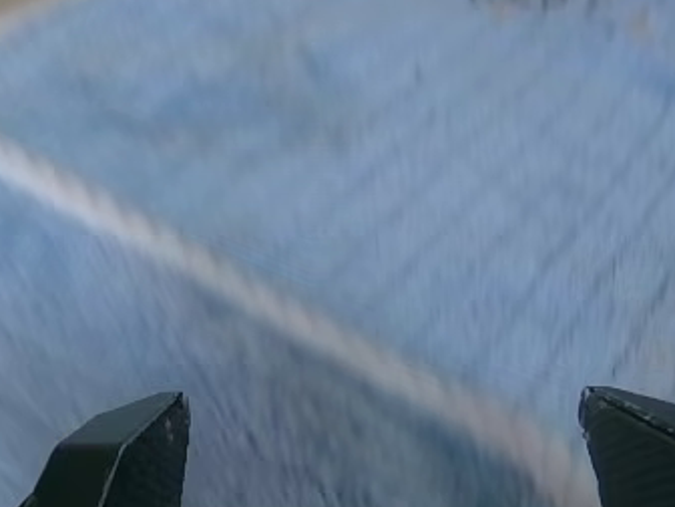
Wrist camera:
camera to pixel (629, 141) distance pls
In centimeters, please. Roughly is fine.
about 20 centimeters

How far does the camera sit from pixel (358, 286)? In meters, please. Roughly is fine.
about 0.16 meters

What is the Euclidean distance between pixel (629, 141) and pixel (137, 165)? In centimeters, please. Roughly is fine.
about 12 centimeters

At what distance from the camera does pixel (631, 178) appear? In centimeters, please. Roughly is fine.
about 19 centimeters

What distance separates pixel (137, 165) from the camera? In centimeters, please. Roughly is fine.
about 17 centimeters

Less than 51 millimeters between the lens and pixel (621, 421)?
no

